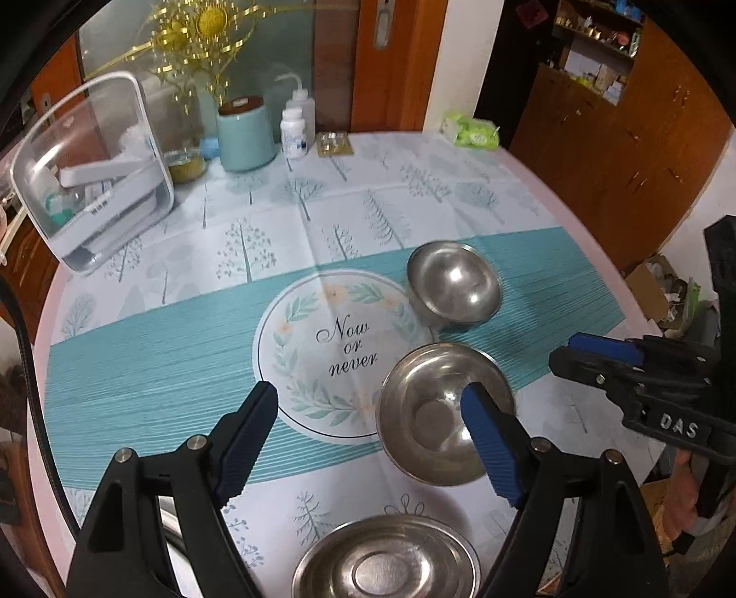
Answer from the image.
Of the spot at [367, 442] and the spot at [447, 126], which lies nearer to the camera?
the spot at [367, 442]
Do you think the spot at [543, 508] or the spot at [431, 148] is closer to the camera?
the spot at [543, 508]
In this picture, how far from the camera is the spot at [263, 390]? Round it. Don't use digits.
ten centimetres
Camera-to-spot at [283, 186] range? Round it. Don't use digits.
forty-four centimetres
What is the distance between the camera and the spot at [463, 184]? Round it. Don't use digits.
forty-nine centimetres
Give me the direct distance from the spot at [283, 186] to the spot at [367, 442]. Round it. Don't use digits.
forty-one centimetres
